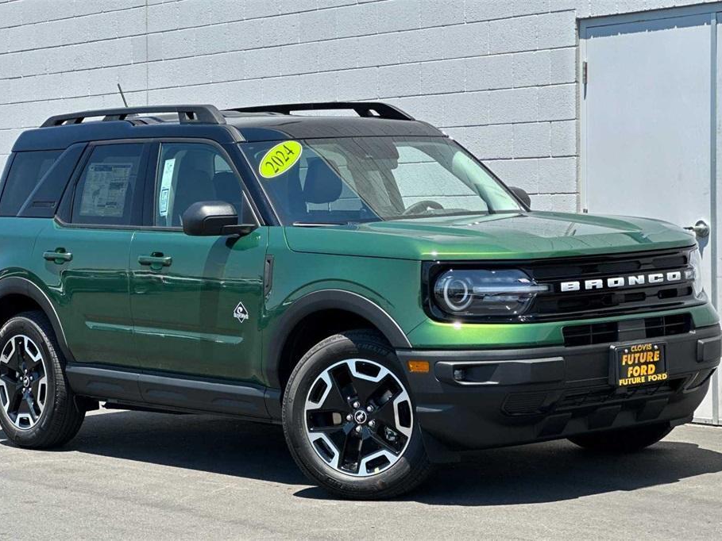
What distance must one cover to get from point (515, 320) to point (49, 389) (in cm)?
366

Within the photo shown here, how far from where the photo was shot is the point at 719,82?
36.1 ft

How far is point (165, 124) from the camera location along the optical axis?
9.87 meters

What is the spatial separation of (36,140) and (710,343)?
4.68 m

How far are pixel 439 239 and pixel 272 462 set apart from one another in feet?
7.52

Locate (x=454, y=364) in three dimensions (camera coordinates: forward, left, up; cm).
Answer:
(761, -41, -41)

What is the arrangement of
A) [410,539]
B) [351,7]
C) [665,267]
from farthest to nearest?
1. [351,7]
2. [665,267]
3. [410,539]

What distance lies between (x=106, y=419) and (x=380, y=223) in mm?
4232

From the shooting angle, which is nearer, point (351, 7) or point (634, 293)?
point (634, 293)

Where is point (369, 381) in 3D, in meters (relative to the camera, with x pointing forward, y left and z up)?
(8.10, -0.04, -0.51)

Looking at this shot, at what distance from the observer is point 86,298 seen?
997 centimetres

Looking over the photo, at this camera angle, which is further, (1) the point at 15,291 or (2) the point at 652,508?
(1) the point at 15,291

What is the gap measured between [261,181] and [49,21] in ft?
28.7

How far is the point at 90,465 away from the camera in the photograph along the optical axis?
9.80 metres

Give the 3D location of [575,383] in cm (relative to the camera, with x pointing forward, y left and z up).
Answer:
(774, -95, -50)

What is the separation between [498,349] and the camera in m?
7.60

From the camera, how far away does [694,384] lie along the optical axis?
8.46 meters

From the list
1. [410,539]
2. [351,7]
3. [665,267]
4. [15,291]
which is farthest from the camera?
[351,7]

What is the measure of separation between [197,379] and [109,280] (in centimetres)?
93

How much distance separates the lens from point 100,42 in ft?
54.0

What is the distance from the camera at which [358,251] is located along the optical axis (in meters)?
8.18

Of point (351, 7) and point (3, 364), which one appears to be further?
point (351, 7)

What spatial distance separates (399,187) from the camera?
9.33 m
